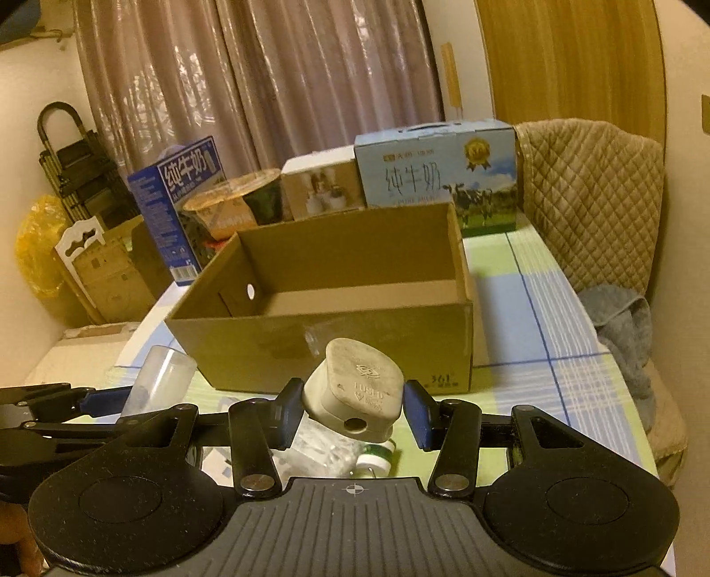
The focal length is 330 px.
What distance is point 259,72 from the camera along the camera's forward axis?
117.6cm

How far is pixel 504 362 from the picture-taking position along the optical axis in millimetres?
359

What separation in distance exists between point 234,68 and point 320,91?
417 mm

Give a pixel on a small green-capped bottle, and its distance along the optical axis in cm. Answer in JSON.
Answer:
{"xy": [375, 460], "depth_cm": 27.5}

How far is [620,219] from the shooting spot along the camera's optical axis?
1.863ft

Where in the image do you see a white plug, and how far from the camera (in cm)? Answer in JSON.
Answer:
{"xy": [357, 391], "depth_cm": 12.1}

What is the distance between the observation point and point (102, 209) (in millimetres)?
1454

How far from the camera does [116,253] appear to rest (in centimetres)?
103.6

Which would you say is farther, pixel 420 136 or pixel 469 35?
pixel 469 35

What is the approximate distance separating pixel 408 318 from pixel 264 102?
1440 mm

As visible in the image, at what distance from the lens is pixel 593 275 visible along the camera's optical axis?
65.4 cm

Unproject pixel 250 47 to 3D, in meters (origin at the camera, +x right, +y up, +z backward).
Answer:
(-0.474, 1.165, -1.096)

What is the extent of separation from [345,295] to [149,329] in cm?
40.8

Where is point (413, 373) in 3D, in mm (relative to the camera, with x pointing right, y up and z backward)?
(58, -66, -326)

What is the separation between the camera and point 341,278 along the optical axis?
0.527 m

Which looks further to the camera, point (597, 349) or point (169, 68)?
point (169, 68)

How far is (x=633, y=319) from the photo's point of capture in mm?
594

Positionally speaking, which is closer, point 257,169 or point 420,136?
point 420,136

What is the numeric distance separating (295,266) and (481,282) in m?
0.292
